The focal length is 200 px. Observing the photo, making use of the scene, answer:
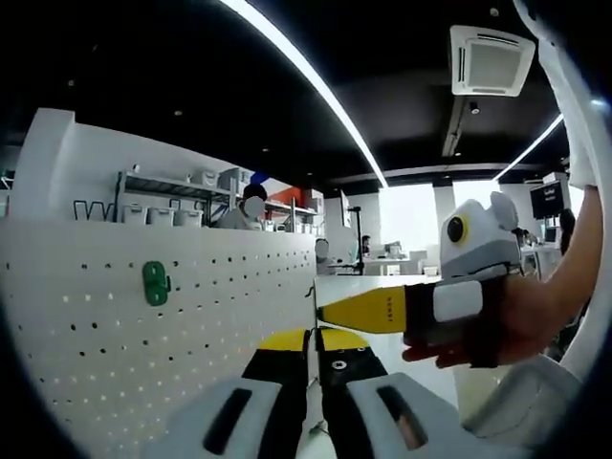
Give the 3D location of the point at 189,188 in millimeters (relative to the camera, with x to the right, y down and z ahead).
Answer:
(-1483, -556, 2154)

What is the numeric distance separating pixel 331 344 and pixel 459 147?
16.700 feet

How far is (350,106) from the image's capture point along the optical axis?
2.539 metres

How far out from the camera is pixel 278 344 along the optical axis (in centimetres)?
8.5

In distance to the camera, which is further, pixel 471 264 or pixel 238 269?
pixel 238 269

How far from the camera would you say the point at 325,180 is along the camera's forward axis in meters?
5.186

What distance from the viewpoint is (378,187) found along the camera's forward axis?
541.0 centimetres

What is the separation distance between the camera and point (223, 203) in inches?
121.10

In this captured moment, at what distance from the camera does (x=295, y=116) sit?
8.560 ft

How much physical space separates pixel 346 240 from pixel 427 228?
2.325 metres

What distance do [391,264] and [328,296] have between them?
229.0 centimetres

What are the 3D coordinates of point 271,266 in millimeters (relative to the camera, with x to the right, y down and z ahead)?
(-61, 52, 314)

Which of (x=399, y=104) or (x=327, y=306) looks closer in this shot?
(x=327, y=306)

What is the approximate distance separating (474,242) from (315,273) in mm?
358

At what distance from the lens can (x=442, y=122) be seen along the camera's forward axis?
102.31 inches

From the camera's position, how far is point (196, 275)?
0.643 ft

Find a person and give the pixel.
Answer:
[251,206]

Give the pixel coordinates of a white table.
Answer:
(368, 285)

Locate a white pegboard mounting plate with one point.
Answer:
[115,326]
